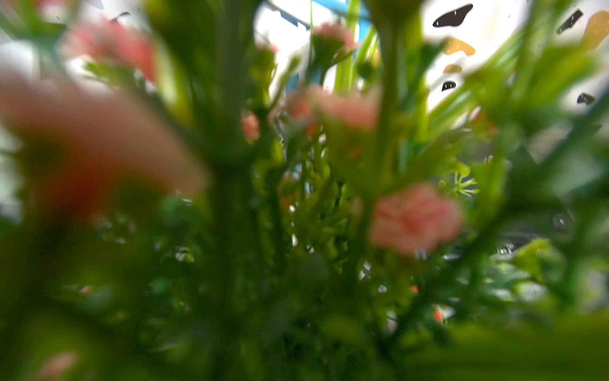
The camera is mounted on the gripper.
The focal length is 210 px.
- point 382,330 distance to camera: 5 centimeters
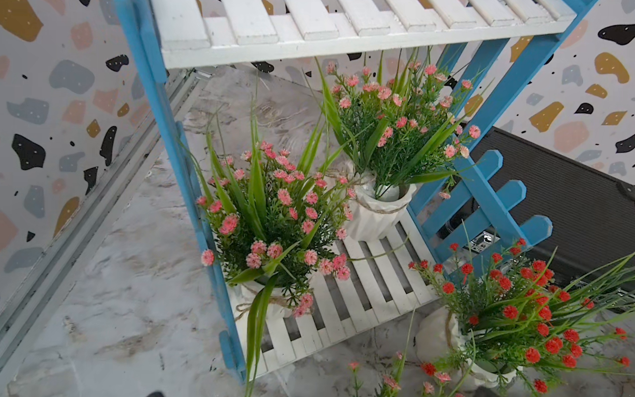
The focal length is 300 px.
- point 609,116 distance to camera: 49 centimeters
